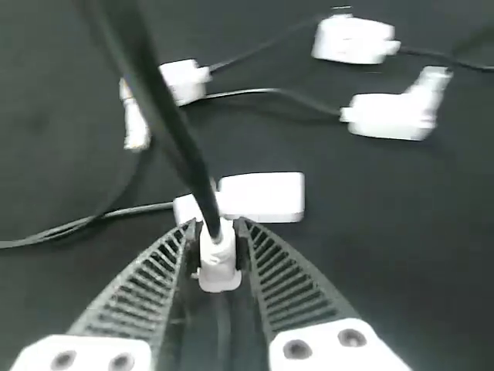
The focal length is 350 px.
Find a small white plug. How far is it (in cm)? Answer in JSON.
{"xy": [216, 262], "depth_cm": 12.2}
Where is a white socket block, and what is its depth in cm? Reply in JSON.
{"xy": [259, 198], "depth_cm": 22.5}
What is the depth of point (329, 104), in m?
0.28
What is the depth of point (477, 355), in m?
0.20
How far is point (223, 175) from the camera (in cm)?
25.4
